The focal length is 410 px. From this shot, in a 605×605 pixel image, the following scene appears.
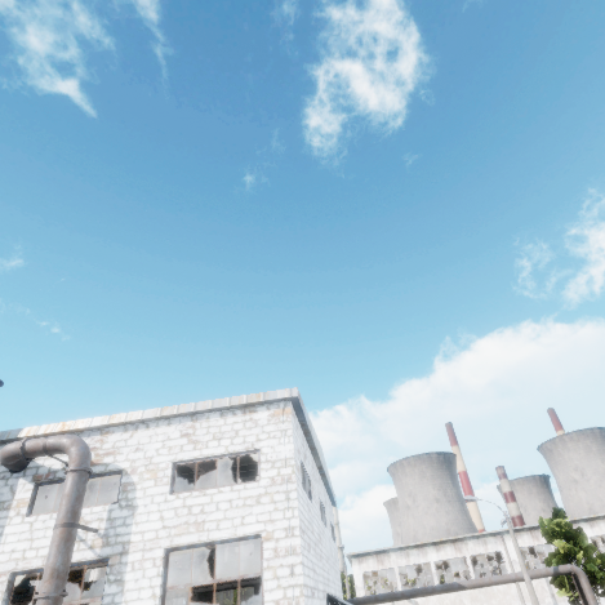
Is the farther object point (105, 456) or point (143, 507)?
point (105, 456)

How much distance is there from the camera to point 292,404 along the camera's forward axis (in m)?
14.6

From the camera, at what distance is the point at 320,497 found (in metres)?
20.2

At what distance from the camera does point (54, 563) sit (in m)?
11.1

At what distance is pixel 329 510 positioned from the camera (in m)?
25.1

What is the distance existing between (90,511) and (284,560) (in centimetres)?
632

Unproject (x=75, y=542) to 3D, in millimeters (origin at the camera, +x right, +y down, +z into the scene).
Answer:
(-6721, 7332, 12495)

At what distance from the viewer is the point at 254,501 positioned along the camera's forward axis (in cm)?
1240

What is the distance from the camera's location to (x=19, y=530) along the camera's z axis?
12977mm

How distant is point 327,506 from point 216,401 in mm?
13297

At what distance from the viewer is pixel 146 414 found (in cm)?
1451

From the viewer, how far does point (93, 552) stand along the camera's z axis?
12.2 m

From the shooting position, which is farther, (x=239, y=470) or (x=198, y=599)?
(x=198, y=599)

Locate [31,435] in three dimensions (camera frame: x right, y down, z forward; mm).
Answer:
(-9128, 4716, 14638)

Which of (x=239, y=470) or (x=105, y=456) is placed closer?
(x=105, y=456)

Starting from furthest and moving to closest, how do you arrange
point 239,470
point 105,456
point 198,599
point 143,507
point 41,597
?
point 198,599 → point 239,470 → point 105,456 → point 143,507 → point 41,597

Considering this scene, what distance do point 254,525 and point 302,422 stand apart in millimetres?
4621

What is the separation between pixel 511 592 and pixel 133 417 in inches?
1865

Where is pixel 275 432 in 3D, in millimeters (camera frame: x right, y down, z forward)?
(-842, 4523, 13658)

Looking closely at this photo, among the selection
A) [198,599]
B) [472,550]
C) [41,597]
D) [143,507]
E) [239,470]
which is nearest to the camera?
[41,597]

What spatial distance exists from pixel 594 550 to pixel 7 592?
37.1m

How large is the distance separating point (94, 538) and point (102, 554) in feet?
1.83

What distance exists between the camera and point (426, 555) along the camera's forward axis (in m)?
43.9
